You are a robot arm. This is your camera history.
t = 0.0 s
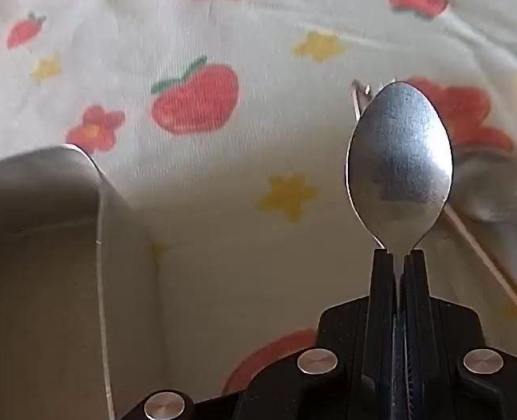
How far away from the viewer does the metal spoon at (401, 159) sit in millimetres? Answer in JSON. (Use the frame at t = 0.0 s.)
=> {"answer_mm": 133}
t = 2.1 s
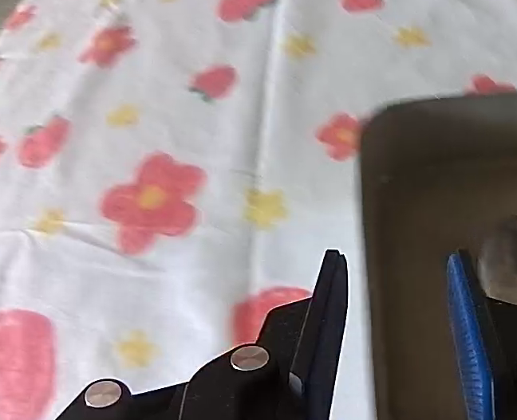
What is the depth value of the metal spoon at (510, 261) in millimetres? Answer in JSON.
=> {"answer_mm": 213}
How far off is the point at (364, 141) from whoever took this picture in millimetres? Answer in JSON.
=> {"answer_mm": 214}
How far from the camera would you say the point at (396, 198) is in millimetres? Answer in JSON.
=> {"answer_mm": 251}
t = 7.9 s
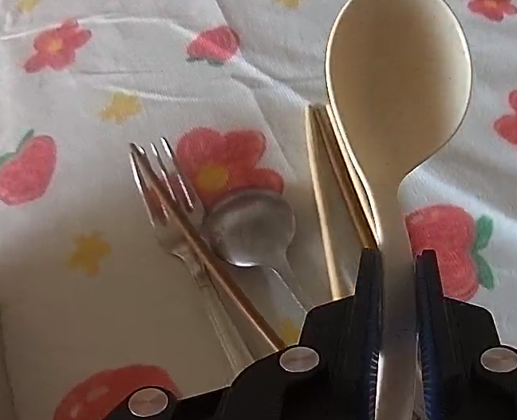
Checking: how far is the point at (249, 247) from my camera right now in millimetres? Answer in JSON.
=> {"answer_mm": 227}
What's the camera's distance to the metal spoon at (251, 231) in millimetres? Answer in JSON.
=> {"answer_mm": 231}
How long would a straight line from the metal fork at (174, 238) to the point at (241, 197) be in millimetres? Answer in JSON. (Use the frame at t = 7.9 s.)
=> {"answer_mm": 39}
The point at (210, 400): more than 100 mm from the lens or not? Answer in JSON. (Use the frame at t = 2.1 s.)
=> {"answer": false}
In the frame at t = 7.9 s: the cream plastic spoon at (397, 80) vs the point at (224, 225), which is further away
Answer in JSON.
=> {"answer": "point at (224, 225)"}
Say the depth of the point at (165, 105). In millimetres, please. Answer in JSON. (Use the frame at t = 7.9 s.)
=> {"answer_mm": 281}
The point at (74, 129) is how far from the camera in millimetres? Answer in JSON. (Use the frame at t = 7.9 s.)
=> {"answer_mm": 285}
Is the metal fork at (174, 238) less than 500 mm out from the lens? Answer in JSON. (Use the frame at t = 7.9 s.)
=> {"answer": true}
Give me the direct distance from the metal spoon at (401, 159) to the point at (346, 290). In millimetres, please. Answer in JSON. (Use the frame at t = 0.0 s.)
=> {"answer_mm": 74}
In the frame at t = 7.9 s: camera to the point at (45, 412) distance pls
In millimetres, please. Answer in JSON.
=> {"answer_mm": 206}
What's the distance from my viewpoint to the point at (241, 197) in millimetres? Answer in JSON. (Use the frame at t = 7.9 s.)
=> {"answer_mm": 241}
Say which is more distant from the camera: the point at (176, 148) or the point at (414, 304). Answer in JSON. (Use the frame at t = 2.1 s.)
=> {"answer": "point at (176, 148)"}
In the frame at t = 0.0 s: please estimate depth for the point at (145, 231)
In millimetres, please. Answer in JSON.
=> {"answer_mm": 215}
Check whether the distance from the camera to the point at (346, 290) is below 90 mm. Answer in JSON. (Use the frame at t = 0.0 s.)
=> {"answer": false}
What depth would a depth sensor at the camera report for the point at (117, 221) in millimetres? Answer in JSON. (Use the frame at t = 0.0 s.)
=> {"answer_mm": 178}
